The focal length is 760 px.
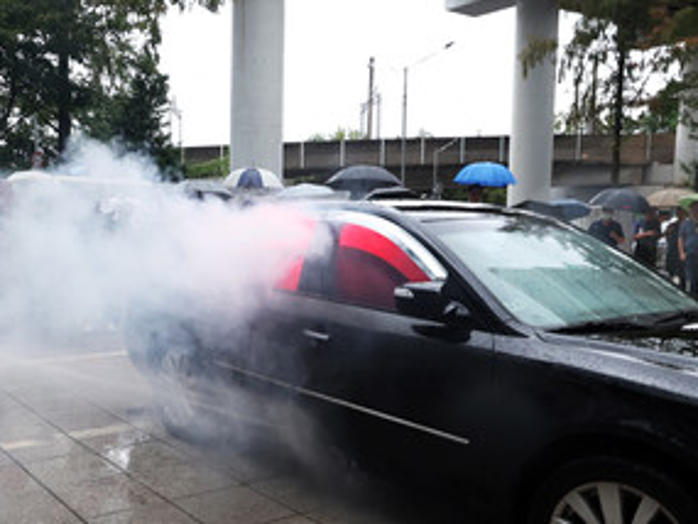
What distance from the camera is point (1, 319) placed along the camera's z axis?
27.5 feet

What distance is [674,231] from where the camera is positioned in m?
11.5

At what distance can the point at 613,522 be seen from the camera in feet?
9.03

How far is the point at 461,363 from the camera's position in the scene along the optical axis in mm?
3235

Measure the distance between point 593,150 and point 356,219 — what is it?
3858cm

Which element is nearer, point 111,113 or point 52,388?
point 52,388

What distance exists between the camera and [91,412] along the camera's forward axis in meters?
5.47

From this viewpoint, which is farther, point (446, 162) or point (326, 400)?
point (446, 162)

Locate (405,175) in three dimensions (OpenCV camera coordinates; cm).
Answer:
(278, -456, 4145)

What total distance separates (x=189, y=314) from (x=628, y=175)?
133 ft

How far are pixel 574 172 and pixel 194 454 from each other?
38.9 meters

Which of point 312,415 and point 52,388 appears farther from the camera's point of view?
point 52,388

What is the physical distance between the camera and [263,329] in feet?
13.6

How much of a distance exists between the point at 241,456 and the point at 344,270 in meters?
1.50

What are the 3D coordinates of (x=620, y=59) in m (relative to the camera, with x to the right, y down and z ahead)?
(6.37, -4.80, 19.59)

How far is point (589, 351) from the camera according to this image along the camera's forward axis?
9.71ft

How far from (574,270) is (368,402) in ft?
3.88

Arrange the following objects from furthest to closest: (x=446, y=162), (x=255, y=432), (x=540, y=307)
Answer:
(x=446, y=162)
(x=255, y=432)
(x=540, y=307)

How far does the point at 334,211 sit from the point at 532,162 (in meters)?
27.0

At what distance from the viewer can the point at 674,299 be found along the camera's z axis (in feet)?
12.8

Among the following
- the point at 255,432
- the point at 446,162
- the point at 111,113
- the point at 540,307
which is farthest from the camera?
the point at 446,162

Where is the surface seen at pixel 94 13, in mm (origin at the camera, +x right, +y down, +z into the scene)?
(-4692, -4546, 13561)

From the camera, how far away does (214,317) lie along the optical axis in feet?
14.7
